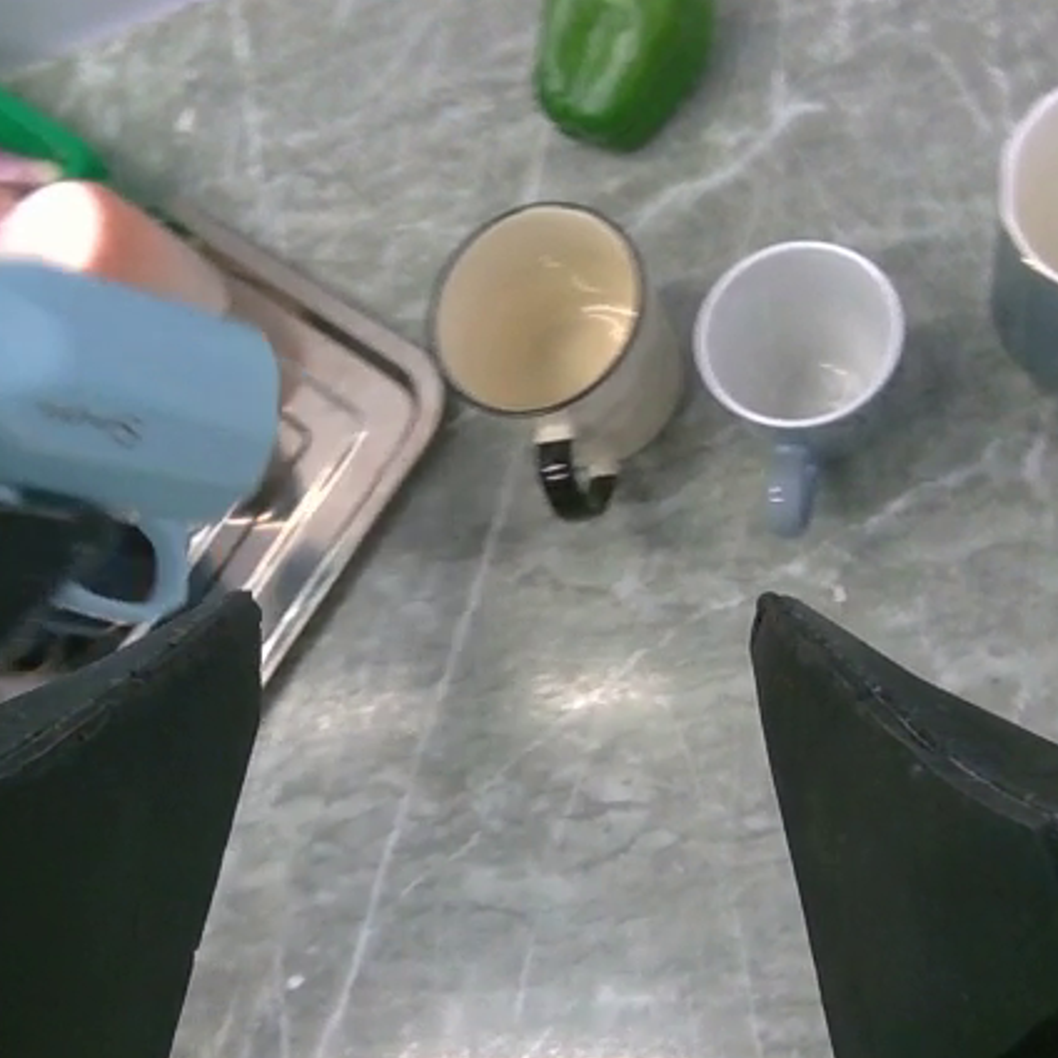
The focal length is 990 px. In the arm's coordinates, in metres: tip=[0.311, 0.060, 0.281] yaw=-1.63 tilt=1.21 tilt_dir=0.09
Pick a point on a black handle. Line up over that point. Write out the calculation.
Black handle: at (575, 500)
Going straight down, the gripper lands at: (782, 733)
Gap right in the picture ≈ -0.061 m
Gap up in the picture ≈ 0.083 m
Picture right, in the arm's axes = (cos(yaw), sin(yaw)) = (cos(-1.63), sin(-1.63)) = (-0.059, -0.998)
Picture up, in the arm's axes = (-sin(yaw), cos(yaw)) = (0.998, -0.059)
Move = gap right × picture right + gap up × picture up = -0.061 × (-0.059, -0.998) + 0.083 × (0.998, -0.059) = (0.086, 0.056) m
Goal = tip + move = (0.311, 0.060) + (0.086, 0.056) = (0.397, 0.116) m
Distance to move = √(0.086² + 0.056²) = 0.103 m
Lined up already (within 0.02 m)? 0.103 ≥ 0.02, so no
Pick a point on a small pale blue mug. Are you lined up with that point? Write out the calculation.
Small pale blue mug: at (802, 325)
Going straight down, the gripper lands at: (782, 733)
Gap right in the picture ≈ 0.025 m
Gap up in the picture ≈ 0.152 m
Picture right, in the arm's axes = (cos(yaw), sin(yaw)) = (cos(-1.63), sin(-1.63)) = (-0.059, -0.998)
Picture up, in the arm's axes = (-sin(yaw), cos(yaw)) = (0.998, -0.059)
Move = gap right × picture right + gap up × picture up = 0.025 × (-0.059, -0.998) + 0.152 × (0.998, -0.059) = (0.150, -0.034) m
Goal = tip + move = (0.311, 0.060) + (0.150, -0.034) = (0.461, 0.026) m
Distance to move = √(0.150² + (-0.034)²) = 0.154 m
Lined up (within 0.02 m)? 0.154 ≥ 0.02, so no
